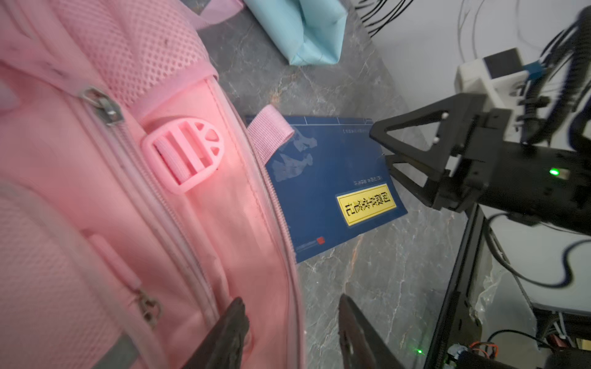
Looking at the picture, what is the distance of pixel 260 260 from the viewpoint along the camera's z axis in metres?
0.121

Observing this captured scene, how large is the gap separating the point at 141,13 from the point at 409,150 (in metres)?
0.204

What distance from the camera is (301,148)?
8.26 inches

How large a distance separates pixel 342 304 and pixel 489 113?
18.9 cm

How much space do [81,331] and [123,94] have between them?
0.100 meters

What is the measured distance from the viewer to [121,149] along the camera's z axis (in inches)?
3.93

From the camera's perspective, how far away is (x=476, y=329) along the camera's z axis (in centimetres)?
29.5

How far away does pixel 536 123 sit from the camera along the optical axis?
0.182 metres

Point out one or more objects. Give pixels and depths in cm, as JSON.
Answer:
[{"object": "student bag", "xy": [96, 191], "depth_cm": 9.3}]

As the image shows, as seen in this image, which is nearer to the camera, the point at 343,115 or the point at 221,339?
the point at 221,339

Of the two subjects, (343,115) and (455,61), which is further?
(455,61)

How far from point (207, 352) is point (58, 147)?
10.2cm

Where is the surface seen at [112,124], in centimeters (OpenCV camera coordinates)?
(-8.7, -2.9, 9.9)

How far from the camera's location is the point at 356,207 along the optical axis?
9.10 inches

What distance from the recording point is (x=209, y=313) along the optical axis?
0.351 ft

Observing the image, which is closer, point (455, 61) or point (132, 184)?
point (132, 184)

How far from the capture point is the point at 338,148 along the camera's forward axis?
237mm

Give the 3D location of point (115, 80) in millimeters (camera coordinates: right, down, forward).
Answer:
(-91, -51, 105)
